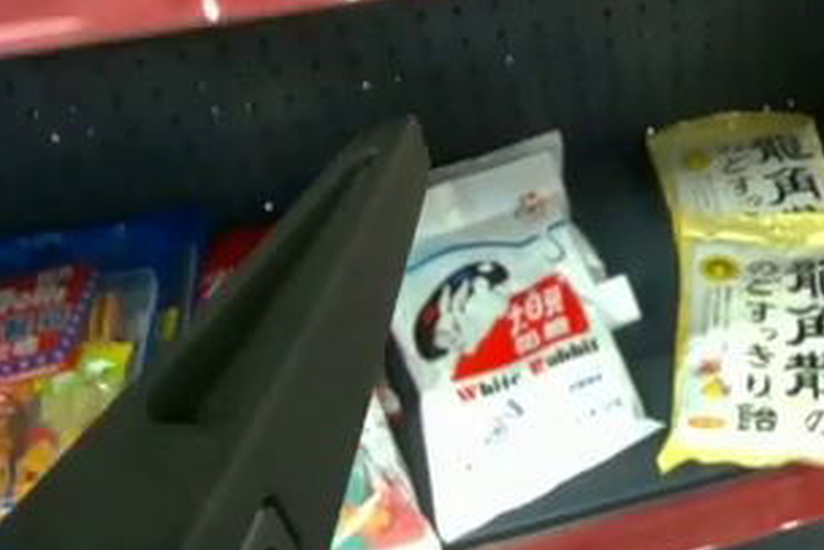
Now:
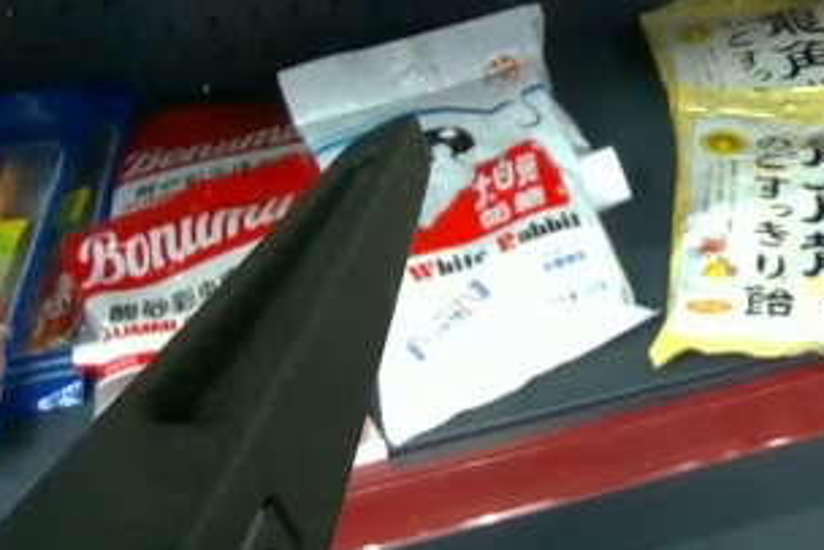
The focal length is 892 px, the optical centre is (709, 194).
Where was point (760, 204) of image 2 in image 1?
[750, 327]
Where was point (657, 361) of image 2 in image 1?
[663, 469]
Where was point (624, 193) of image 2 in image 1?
[634, 314]
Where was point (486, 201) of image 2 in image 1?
[519, 329]
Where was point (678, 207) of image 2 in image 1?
[681, 328]
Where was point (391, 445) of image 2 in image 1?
[444, 542]
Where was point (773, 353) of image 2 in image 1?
[760, 463]
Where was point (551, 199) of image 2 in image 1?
[574, 327]
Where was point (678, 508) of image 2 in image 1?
out of view
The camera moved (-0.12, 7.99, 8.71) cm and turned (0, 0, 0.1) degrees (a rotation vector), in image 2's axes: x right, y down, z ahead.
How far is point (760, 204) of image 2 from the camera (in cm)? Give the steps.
Match in image 1: (750, 327)
Lens distortion: small
Without the rotation = (750, 327) rotated by (0, 0, -0.1) degrees = (750, 327)
Shift in y = 327 − 204 = 123 px
Pixels from centre = 327 − 194 = 133 px
Depth = (focal length × move down − pixels from centre × move ahead) / shift = (892 × 7.99 − 133 × 8.71) / 123 = (7127.08 − 1158.43) / 123 = 5968.65 / 123 = 48.5 cm
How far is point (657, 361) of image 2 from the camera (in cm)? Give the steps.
Match in image 1: (663, 469)
Lens distortion: small
Without the rotation = (663, 469) rotated by (0, 0, -0.1) degrees = (663, 469)
Shift in y = 469 − 361 = 108 px
Pixels from centre = 469 − 194 = 275 px
Depth = (focal length × move down − pixels from centre × move ahead) / shift = (892 × 7.99 − 275 × 8.71) / 108 = (7127.08 − 2395.25) / 108 = 4731.83 / 108 = 43.8 cm
